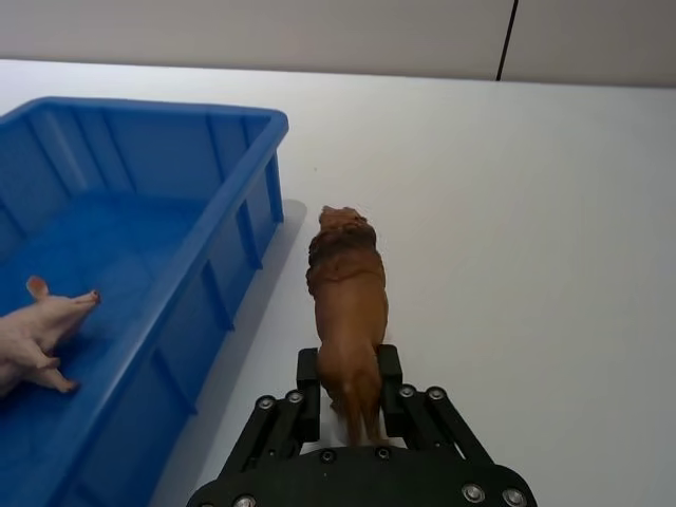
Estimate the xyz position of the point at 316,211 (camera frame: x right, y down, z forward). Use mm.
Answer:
(-14, -31, 302)

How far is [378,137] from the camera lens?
1.268 ft

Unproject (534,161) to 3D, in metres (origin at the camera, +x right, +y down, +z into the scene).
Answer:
(0.170, -0.080, 0.353)

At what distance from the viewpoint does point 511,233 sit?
284 mm

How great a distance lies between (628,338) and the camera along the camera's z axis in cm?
21.9

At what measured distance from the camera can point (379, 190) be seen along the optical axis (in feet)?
1.060

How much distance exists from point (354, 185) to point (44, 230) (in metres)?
0.222

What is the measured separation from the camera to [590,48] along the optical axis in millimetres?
448

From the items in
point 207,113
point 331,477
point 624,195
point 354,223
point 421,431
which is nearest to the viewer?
point 331,477

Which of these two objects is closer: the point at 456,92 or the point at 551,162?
the point at 551,162

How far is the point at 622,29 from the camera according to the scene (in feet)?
1.414

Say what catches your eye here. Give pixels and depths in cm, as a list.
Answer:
- box (239, 255): 22.3 cm

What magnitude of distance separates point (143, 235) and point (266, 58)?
333 mm

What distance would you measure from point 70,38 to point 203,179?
420mm

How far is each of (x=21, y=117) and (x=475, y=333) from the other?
1.012 feet

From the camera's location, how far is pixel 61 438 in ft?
0.371

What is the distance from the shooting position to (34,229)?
0.278 metres

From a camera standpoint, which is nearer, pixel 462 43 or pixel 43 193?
pixel 43 193
